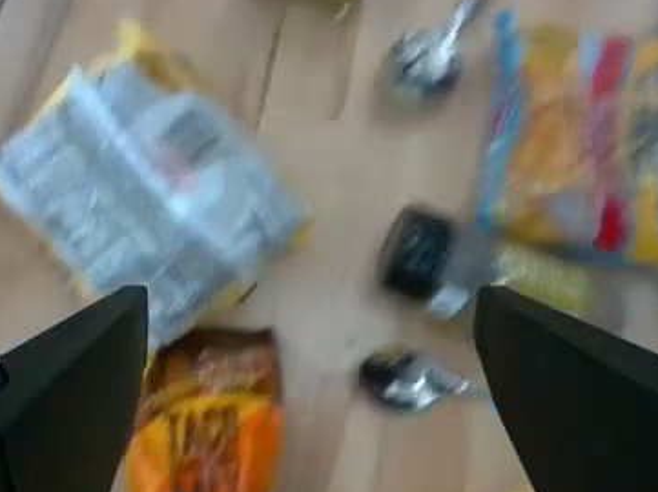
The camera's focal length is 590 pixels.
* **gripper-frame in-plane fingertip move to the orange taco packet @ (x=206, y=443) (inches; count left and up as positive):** +1.4, -5.1
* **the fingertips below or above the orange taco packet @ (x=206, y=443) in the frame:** above
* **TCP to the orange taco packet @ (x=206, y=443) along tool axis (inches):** 4.3
